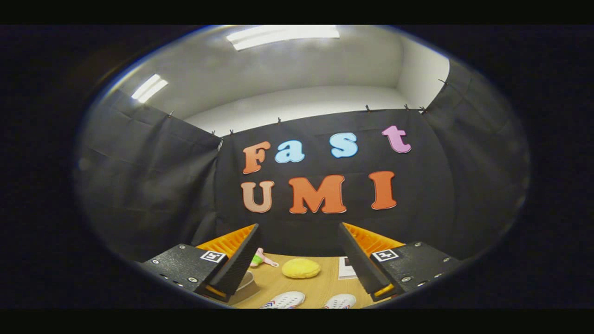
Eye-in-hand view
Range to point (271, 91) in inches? Approx. 81.5 in
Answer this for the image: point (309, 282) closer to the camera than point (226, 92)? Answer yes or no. Yes
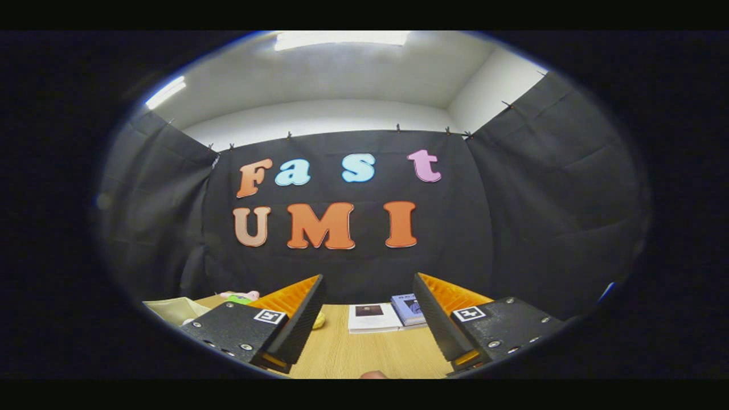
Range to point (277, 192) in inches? Approx. 35.5 in
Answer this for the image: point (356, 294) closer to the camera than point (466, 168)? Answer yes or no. Yes
